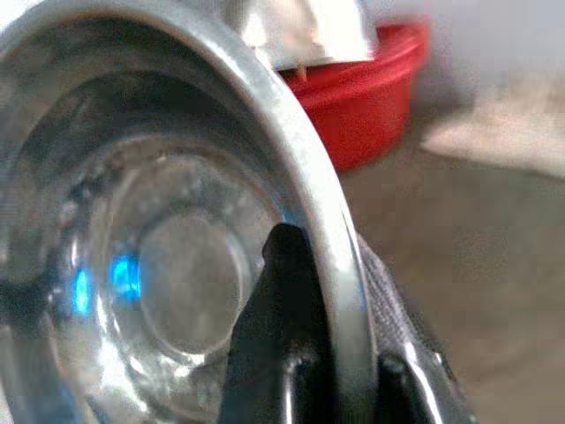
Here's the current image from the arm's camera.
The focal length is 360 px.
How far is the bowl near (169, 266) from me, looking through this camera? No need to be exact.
Roughly 14 cm from the viewpoint.
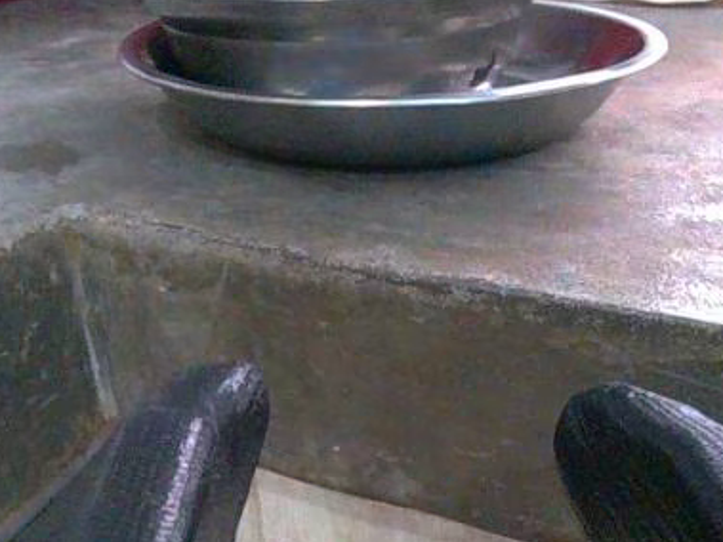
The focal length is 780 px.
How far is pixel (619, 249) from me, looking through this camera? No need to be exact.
Roughly 19 cm from the viewpoint.
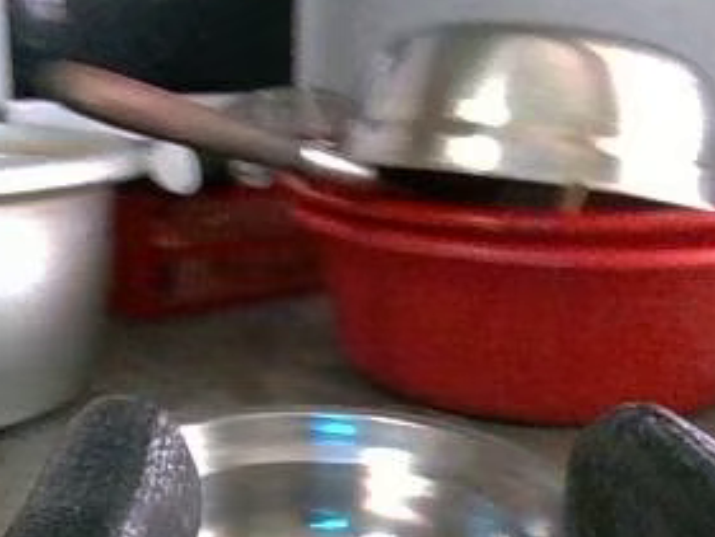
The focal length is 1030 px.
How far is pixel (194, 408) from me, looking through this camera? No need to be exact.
Roughly 49 cm from the viewpoint.
